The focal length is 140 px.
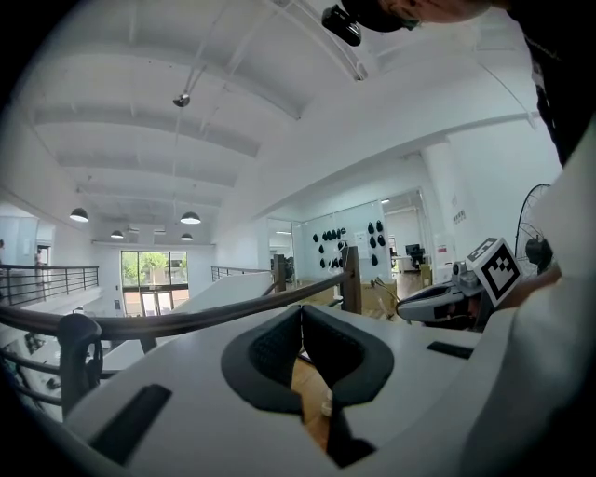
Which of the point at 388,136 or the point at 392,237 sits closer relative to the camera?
the point at 388,136

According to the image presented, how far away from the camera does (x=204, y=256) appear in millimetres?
5571

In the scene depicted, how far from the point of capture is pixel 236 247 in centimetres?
416.8

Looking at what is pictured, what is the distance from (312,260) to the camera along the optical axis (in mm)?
4191

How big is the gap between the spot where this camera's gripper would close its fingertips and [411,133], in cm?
163.8

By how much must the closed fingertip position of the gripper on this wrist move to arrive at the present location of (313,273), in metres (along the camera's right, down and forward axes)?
(0.419, 1.033, 4.024)

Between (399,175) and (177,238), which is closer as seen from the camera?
(399,175)

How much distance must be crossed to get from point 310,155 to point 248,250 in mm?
2794

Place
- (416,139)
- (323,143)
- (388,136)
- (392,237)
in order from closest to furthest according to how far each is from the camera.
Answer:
1. (416,139)
2. (388,136)
3. (323,143)
4. (392,237)

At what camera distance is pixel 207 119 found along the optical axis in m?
1.85

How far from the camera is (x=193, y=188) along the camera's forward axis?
12.200 feet

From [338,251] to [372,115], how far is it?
298.2cm

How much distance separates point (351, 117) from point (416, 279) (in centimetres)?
519.8

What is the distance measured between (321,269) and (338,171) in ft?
9.69

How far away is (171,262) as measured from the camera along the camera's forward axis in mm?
4781

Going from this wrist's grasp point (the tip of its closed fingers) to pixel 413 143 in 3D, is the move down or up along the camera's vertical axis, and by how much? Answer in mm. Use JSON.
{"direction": "up", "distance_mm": 929}

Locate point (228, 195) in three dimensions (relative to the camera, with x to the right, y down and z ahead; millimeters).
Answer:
(-2335, -1400, 4280)

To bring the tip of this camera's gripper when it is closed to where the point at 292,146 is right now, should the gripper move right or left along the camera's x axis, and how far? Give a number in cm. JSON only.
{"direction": "left", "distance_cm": 11.0}

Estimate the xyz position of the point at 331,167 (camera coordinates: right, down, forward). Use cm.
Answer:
(39.1, -83.5, 155.1)

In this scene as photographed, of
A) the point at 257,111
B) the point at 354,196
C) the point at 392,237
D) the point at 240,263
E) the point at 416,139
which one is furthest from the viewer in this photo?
the point at 392,237

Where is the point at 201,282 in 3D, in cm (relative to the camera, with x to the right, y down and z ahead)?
(-439.0, 205.1, 544.7)

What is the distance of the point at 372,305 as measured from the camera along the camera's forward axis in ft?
8.16

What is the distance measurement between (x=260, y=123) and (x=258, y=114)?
0.23 metres

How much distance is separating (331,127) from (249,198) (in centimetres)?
229.1

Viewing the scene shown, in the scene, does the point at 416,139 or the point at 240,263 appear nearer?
the point at 416,139

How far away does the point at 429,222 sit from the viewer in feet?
7.17

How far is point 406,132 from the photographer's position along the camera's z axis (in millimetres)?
937
